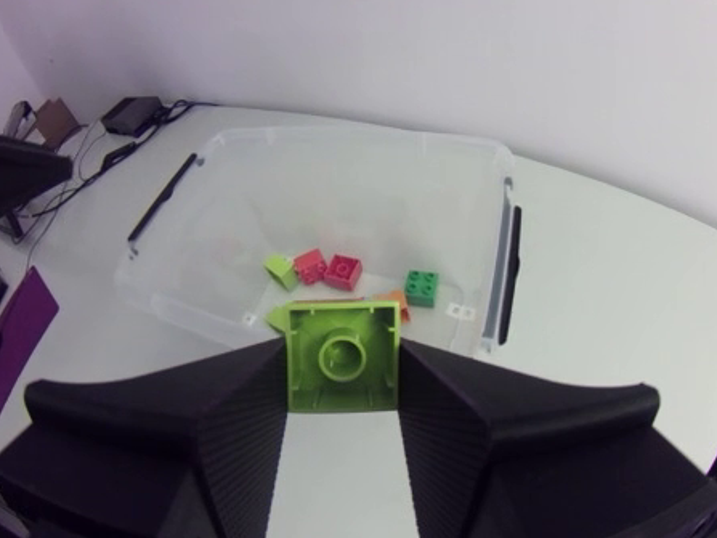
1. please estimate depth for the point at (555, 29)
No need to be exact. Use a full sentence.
The point at (555, 29) has a depth from the camera of 31 centimeters.
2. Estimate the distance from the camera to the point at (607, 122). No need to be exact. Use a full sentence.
Seen from the camera, the point at (607, 122) lies at a depth of 36 centimeters.
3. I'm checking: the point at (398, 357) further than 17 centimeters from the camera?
No.
